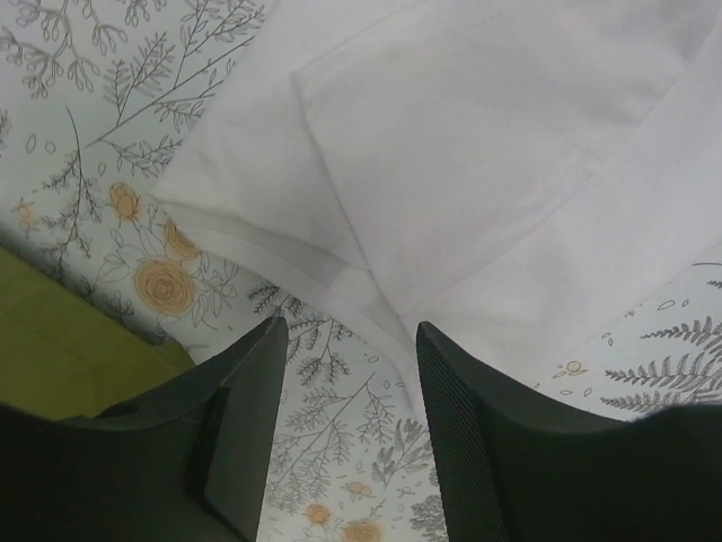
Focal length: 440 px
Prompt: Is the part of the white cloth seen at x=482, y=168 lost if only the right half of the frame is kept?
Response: no

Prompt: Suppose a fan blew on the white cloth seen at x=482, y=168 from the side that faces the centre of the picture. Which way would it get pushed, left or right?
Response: right

